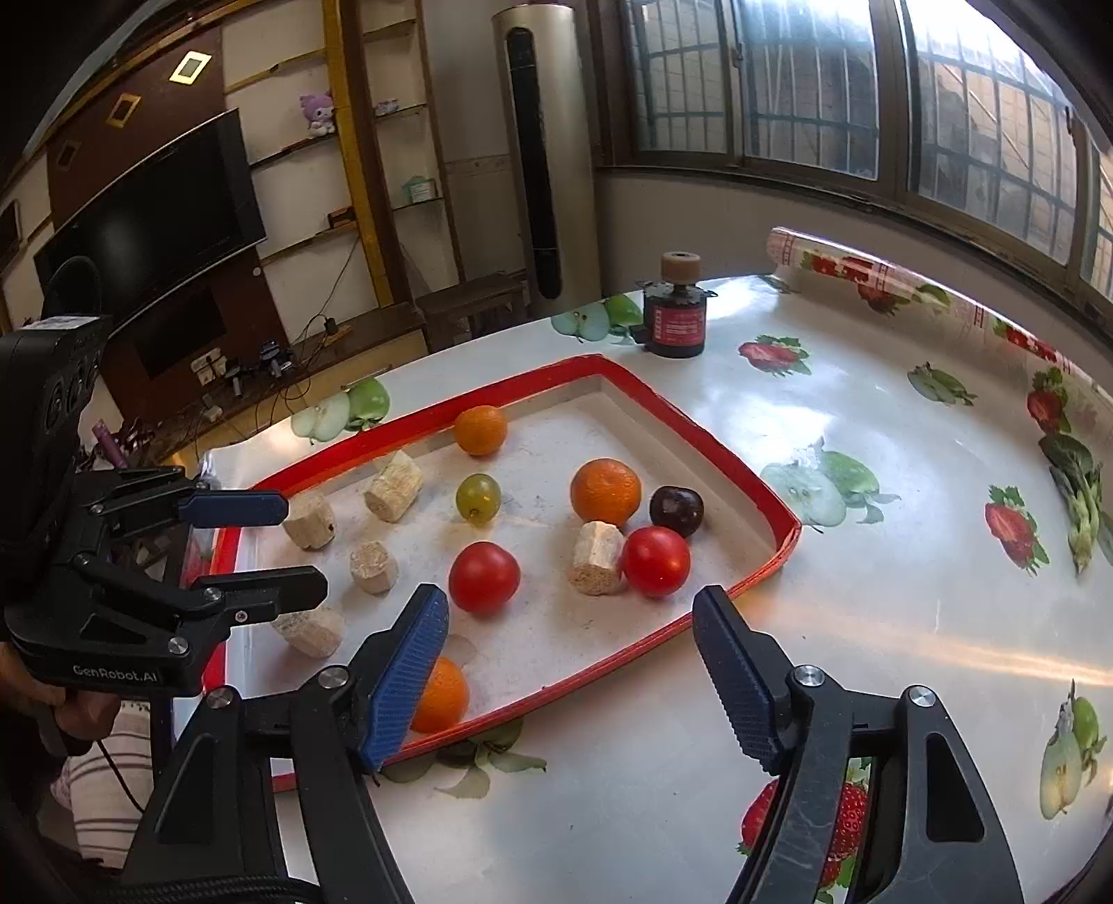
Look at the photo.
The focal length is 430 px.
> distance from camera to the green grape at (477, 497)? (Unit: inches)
about 9.1 in
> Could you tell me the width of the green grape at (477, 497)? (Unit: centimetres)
about 2.6 cm
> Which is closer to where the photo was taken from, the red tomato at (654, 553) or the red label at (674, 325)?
the red tomato
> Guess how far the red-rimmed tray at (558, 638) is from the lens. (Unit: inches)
about 7.3 in
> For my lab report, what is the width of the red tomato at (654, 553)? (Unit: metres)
about 0.031 m
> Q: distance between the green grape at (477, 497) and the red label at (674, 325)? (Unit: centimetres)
about 22.9 cm
